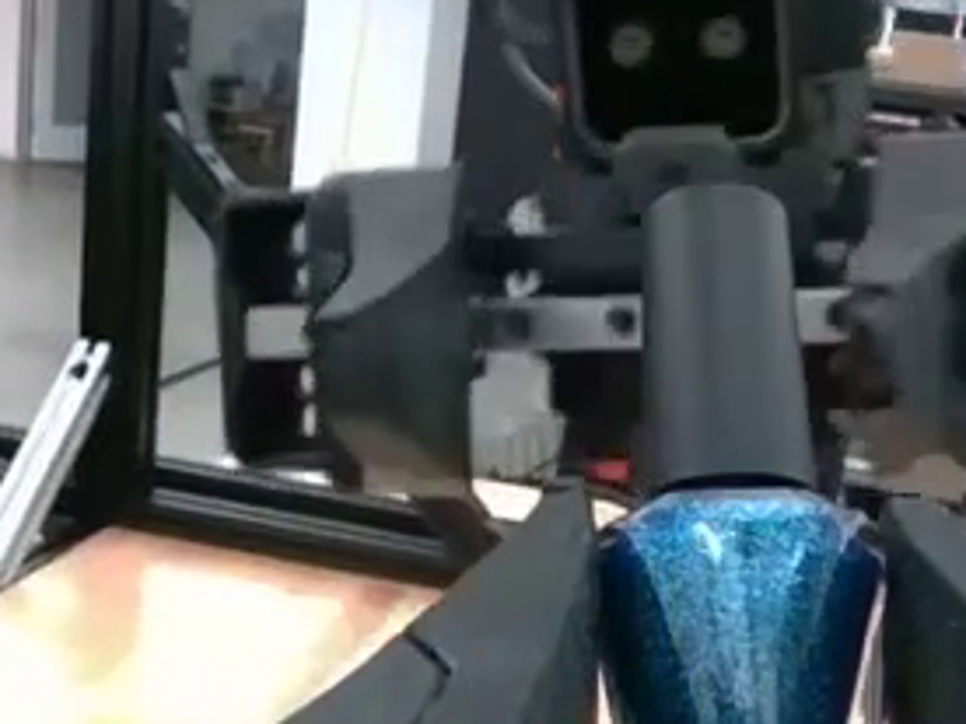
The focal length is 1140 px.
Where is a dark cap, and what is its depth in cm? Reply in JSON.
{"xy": [726, 341], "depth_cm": 10.3}
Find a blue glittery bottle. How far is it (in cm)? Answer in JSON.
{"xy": [733, 652], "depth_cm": 8.7}
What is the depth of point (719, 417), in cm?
9.9
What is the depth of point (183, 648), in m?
0.526
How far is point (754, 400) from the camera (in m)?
0.100
